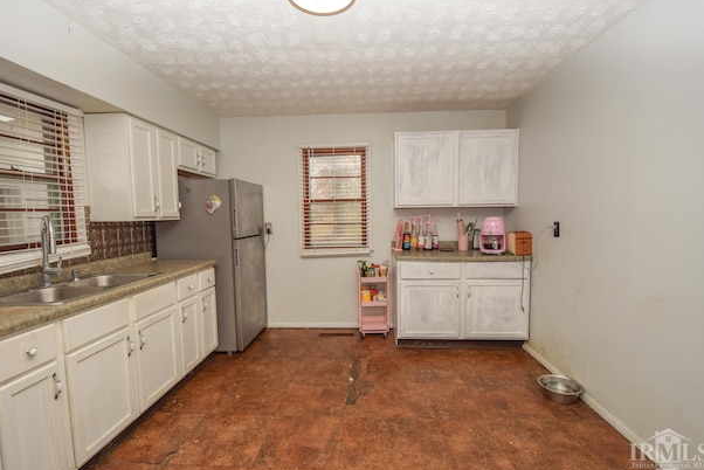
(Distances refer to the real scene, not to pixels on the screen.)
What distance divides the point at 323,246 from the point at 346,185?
0.75 meters

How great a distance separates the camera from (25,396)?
1317 mm

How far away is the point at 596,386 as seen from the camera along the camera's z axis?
217 centimetres

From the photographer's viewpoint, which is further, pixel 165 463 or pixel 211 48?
pixel 211 48

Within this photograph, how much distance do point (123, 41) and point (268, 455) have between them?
8.72 feet

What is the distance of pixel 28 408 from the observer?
4.35ft

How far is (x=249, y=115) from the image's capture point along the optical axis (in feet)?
12.0

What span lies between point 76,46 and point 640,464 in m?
3.83

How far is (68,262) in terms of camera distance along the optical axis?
2.19m

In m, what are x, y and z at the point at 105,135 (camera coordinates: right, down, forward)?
(-1.74, -0.70, 2.27)

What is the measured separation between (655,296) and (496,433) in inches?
45.1

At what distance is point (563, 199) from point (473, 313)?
1269 millimetres

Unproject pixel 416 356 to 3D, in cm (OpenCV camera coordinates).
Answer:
(60, 113, 304)

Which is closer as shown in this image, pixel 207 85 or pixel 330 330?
pixel 207 85

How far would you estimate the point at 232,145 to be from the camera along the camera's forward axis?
3.75 metres

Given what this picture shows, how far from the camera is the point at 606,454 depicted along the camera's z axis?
179 centimetres

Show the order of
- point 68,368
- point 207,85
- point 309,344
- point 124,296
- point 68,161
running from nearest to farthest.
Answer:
point 68,368 → point 124,296 → point 68,161 → point 207,85 → point 309,344

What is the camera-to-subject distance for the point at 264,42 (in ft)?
6.94

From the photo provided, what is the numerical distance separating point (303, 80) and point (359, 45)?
700 mm

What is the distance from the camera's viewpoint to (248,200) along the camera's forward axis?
3.26 meters

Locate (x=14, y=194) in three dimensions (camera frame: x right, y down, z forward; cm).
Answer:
(-196, -23, 186)

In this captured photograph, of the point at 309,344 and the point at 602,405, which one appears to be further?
the point at 309,344

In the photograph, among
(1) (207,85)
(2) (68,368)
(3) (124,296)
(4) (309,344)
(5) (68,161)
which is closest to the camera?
(2) (68,368)
